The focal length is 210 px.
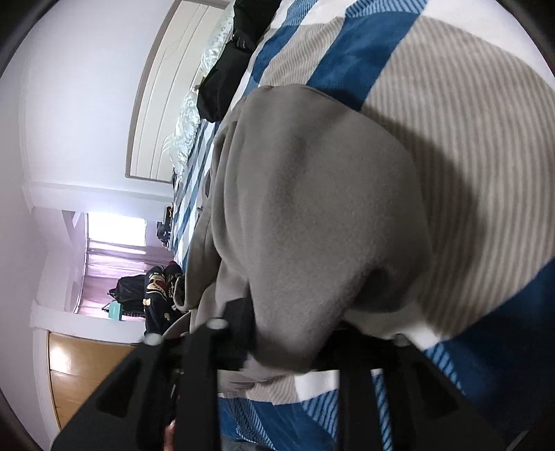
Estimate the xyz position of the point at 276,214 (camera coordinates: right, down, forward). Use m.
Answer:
(-0.001, -0.006, 0.086)

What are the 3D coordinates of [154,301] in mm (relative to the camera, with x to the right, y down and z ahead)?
(-504, 294, 733)

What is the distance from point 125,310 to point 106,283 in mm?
1724

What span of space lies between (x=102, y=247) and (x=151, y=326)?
3.953 metres

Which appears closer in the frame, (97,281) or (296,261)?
(296,261)

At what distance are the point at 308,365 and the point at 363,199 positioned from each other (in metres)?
0.070

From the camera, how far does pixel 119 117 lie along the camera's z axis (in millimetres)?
1248

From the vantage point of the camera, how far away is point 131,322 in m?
2.063

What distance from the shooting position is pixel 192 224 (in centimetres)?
84.3

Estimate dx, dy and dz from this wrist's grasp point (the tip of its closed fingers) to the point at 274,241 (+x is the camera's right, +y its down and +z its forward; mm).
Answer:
(-3, -32, -44)

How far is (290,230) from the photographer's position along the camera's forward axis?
0.083 meters

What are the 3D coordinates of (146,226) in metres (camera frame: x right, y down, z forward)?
(-2.607, -0.078, 3.659)

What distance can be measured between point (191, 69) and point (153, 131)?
24.90 inches

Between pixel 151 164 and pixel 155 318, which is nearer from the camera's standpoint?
pixel 155 318

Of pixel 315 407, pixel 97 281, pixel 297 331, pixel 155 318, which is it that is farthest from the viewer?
pixel 97 281

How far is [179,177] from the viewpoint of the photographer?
5.174 feet

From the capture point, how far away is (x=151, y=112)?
133.9 cm

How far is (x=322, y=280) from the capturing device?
0.242ft

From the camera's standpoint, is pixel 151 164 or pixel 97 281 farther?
pixel 97 281

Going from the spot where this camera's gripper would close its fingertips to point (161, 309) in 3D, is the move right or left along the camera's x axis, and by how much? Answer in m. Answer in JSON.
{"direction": "left", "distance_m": 0.484}

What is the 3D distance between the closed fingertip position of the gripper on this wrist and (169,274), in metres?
0.982

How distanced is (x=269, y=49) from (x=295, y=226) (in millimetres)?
451

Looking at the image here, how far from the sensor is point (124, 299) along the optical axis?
2.177m

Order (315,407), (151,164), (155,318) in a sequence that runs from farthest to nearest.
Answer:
(151,164), (155,318), (315,407)

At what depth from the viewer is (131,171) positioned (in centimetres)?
168.6

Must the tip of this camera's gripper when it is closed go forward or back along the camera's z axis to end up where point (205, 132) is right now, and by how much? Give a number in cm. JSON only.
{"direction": "forward", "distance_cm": 81.6}

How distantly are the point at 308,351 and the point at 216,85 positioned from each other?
28.73 inches
